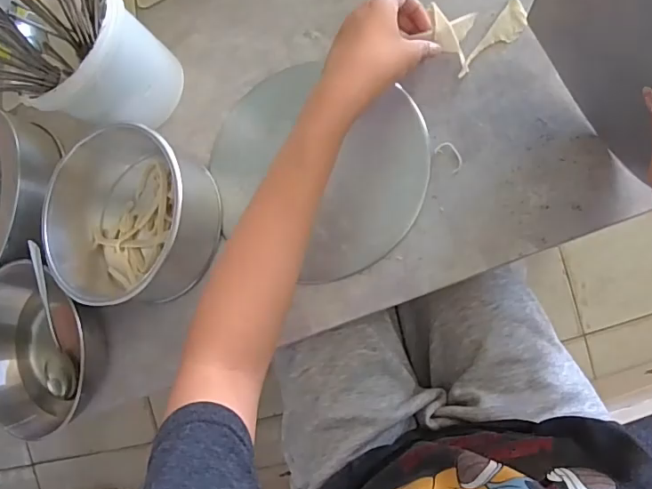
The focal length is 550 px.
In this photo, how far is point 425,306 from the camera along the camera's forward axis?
0.51m

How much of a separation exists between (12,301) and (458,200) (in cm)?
43.4

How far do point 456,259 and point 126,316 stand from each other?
302mm

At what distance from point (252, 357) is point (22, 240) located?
279 mm

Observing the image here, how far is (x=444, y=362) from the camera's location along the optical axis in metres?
0.49

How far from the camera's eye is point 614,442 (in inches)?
12.72

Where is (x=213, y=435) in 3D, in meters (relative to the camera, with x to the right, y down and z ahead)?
(-0.064, 0.102, 0.283)

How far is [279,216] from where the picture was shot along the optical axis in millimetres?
341

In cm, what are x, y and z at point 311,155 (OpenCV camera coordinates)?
(-1.0, -5.6, 34.5)

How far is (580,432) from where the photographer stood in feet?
1.18

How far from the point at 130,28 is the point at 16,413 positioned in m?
0.36

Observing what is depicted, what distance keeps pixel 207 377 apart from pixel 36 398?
0.936ft

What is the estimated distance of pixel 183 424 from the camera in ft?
0.94

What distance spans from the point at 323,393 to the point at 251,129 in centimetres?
24.0

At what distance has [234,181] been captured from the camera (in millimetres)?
479

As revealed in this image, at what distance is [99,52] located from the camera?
37.3cm

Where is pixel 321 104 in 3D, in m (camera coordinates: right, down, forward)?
(-0.005, -0.091, 0.348)

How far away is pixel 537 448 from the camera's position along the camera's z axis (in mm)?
355
